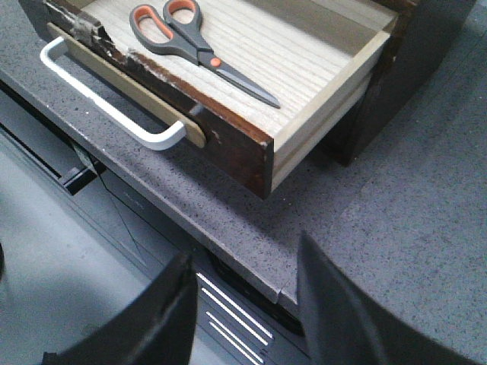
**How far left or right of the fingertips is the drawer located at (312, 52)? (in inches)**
right: 2.6in

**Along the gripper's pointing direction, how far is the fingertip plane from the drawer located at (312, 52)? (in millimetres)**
about 301mm

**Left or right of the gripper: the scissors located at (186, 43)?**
left

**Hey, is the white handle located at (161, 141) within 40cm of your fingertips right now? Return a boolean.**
true

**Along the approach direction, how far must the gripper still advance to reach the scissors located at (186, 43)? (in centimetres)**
about 29.9cm

